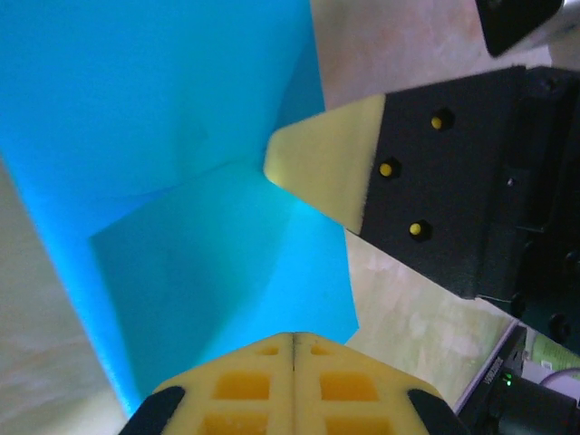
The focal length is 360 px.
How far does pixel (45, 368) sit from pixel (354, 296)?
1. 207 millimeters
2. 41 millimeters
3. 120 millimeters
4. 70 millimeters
3
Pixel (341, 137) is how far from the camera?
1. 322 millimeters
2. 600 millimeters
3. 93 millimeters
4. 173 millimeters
3
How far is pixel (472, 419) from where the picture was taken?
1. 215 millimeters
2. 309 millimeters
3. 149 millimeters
2
